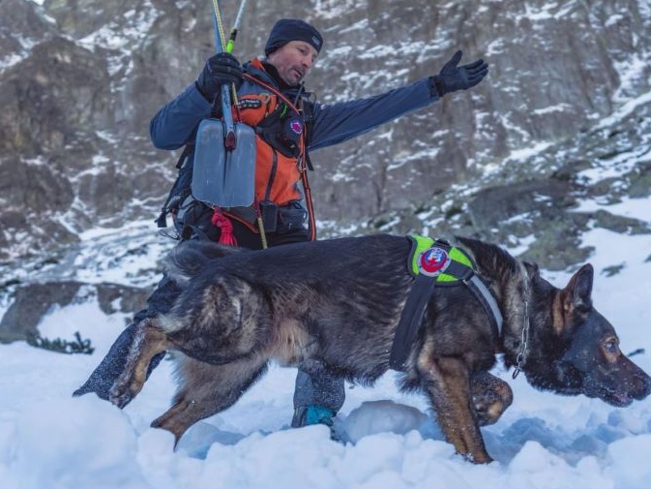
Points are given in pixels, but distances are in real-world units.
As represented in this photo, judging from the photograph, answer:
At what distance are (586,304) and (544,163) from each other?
41803mm

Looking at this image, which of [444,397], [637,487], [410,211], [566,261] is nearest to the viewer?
[637,487]

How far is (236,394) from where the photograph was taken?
3913mm

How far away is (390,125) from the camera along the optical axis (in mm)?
54019

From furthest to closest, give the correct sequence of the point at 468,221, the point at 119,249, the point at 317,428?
the point at 119,249 → the point at 468,221 → the point at 317,428

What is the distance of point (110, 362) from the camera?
11.2ft

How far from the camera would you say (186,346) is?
3383 millimetres

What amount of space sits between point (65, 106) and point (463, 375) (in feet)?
250

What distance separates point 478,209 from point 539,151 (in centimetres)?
2717

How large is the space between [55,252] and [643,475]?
62.0m

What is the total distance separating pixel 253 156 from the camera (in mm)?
4224

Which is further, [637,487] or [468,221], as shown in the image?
[468,221]

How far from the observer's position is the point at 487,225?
73.9 ft

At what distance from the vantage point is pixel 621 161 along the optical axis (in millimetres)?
29131

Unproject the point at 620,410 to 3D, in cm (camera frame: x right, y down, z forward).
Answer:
(186, 104, 427)

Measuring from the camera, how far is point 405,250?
12.5ft

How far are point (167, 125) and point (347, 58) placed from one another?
58.5 meters

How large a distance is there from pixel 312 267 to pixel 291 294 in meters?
0.19

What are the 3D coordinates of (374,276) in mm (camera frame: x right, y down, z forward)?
(267, 172, 3687)

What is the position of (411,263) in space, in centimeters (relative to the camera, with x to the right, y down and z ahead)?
(47, 10, 370)

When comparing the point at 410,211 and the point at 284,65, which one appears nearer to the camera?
the point at 284,65

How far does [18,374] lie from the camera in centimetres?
713

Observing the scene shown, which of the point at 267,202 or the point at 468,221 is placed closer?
the point at 267,202
